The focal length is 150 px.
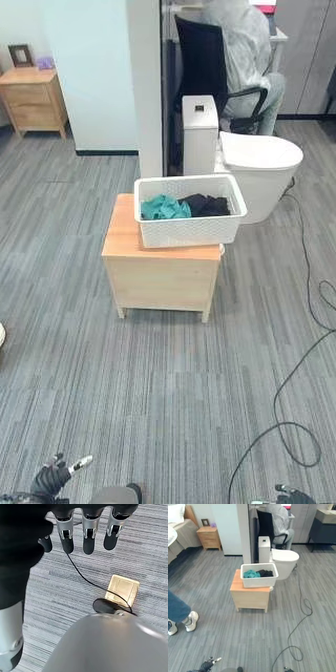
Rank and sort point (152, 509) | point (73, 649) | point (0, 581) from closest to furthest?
point (0, 581)
point (73, 649)
point (152, 509)

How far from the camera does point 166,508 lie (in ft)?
1.853

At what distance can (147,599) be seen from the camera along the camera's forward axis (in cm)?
57.1

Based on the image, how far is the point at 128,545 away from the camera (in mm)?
580

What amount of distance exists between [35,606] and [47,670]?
57.3cm

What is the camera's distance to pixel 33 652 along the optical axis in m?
0.655

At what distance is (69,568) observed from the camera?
61.8 centimetres

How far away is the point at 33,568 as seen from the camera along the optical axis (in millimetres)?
652

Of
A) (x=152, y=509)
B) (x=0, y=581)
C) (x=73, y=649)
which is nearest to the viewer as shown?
(x=0, y=581)

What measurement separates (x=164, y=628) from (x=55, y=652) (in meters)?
0.547

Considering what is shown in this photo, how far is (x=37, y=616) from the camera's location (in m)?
0.647

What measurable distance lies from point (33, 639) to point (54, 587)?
0.839 ft

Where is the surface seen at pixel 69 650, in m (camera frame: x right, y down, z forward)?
(-0.012, 0.054, 0.127)

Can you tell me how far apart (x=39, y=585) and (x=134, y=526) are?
0.459 metres

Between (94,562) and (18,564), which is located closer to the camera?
(18,564)

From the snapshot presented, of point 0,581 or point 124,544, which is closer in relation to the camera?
point 0,581

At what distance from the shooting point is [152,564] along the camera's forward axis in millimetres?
570

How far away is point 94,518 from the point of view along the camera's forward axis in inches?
6.05

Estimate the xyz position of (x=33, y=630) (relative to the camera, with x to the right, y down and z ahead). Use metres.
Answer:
(-0.225, 0.192, 0.651)

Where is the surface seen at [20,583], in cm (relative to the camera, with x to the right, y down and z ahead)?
(-2.7, -0.2, 6.1)

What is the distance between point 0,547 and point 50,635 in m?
0.638

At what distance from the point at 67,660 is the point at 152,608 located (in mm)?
526
